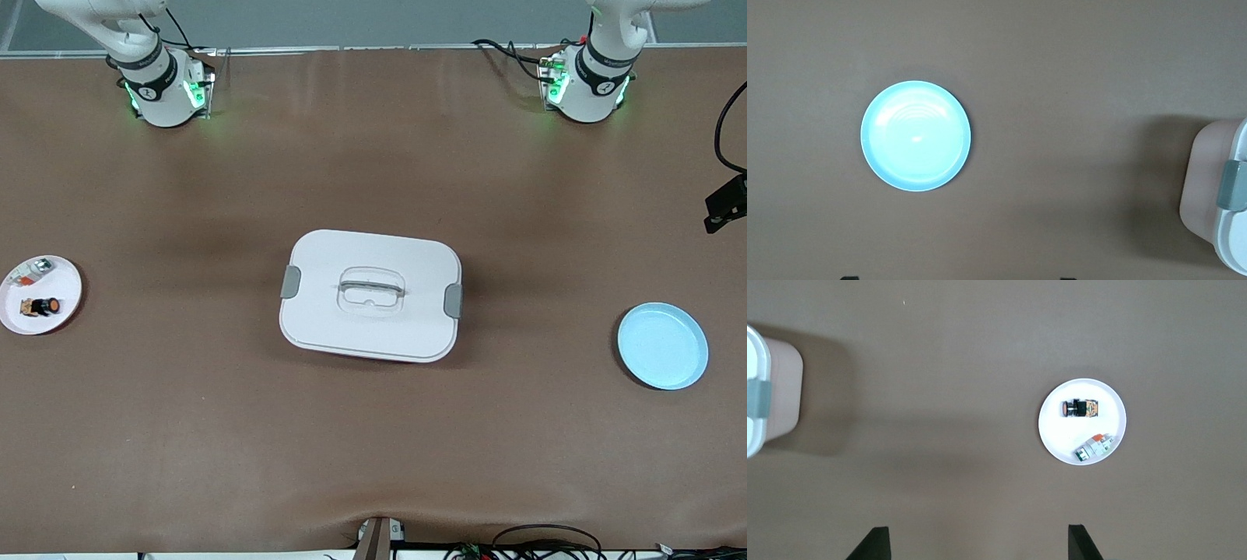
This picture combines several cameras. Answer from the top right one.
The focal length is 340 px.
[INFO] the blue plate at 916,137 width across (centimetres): 19
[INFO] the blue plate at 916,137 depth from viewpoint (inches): 23
